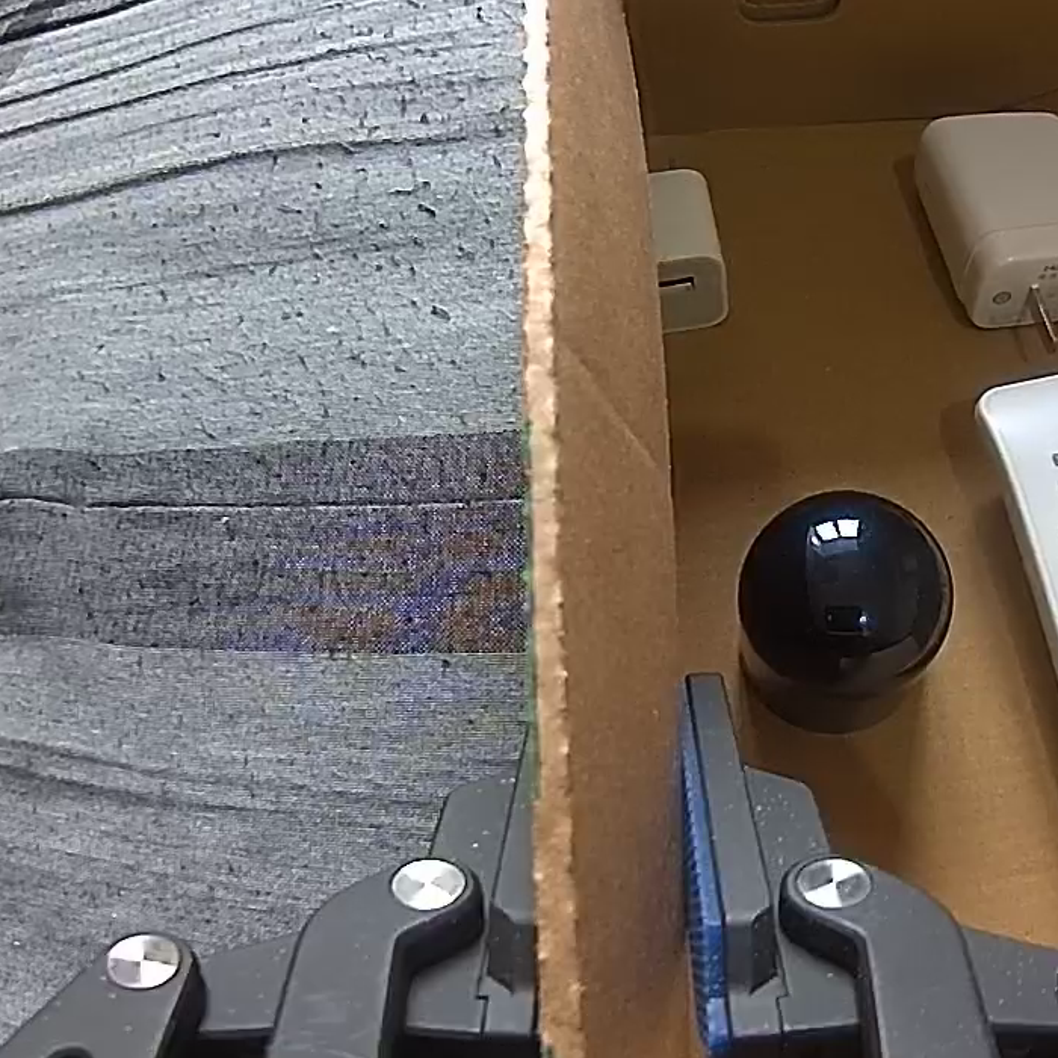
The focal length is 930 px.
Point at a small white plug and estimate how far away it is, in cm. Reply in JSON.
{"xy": [685, 248], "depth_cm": 20.2}
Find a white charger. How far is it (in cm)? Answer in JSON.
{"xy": [1020, 219], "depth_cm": 19.5}
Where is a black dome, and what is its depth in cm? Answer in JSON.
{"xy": [841, 608], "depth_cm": 14.8}
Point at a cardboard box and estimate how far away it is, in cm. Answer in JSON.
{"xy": [579, 358], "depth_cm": 9.7}
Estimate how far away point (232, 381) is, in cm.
23.0
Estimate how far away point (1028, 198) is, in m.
0.198
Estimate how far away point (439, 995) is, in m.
0.069
